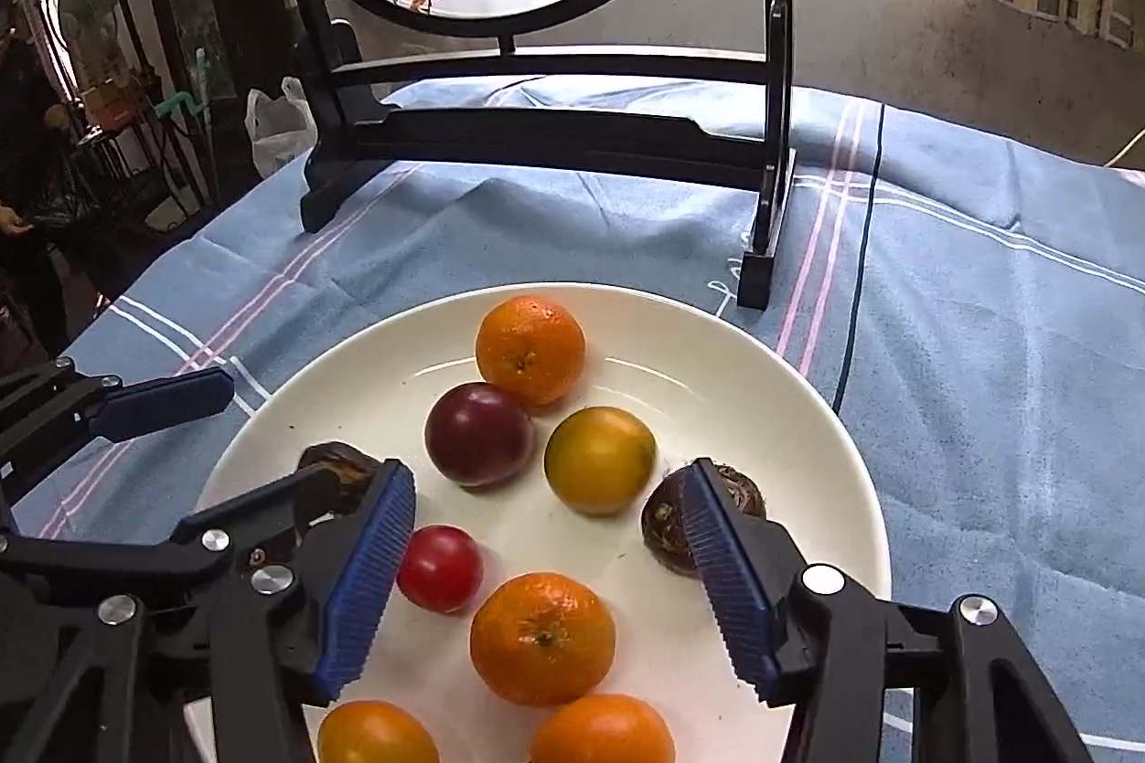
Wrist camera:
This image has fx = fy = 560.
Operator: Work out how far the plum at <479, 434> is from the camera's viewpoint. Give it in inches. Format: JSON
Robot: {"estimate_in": 7.8}
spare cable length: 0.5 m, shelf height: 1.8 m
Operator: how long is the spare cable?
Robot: the spare cable is 0.5 m long.
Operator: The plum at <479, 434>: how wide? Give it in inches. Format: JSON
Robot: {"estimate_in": 1.6}
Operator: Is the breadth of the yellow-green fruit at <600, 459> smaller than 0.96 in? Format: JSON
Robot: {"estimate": false}
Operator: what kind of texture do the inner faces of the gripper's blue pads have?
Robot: they have fine ridges running across them.
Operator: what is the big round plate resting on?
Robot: the plate is resting on a blue cloth.
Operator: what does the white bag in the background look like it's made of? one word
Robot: plastic
